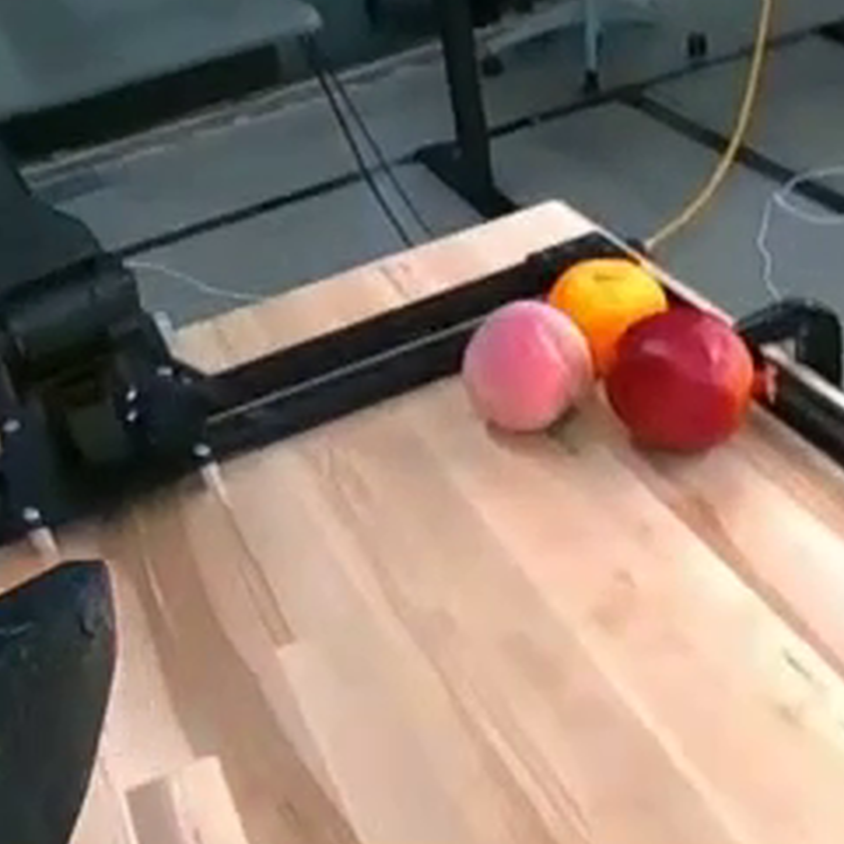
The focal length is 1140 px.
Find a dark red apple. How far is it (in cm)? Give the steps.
Location: (681, 379)
Endpoints: (620, 420), (745, 342)
Size in the image = √((745 − 620)² + (420 − 342)²) = 147 px
True size ≈ 8.1 cm
Depth = focal length × true size / size in the image = 1140 × 8.1 / 147 = 62.8 cm
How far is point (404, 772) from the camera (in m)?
0.51
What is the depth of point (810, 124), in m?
3.06
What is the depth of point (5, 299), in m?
0.61
